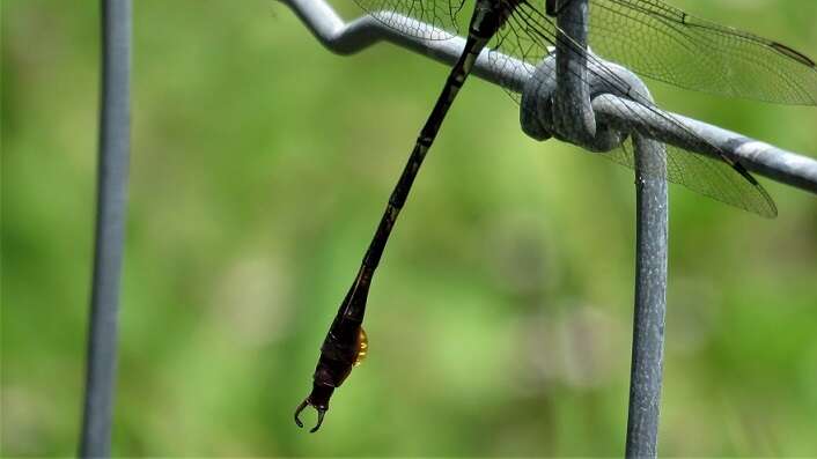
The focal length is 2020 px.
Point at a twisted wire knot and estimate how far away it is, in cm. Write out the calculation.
Position in the image: (558, 119)
Endpoints: (521, 109), (649, 98)
Apparent size = sqrt((649 - 521)**2 + (109 - 98)**2) = 128 px
Real size ~ 1.2 cm
Depth = focal length * real size / apparent size = 2020 * 1.2 / 128 = 18.9 cm
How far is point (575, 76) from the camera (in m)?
0.185
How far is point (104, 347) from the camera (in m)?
0.244
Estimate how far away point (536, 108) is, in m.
0.189
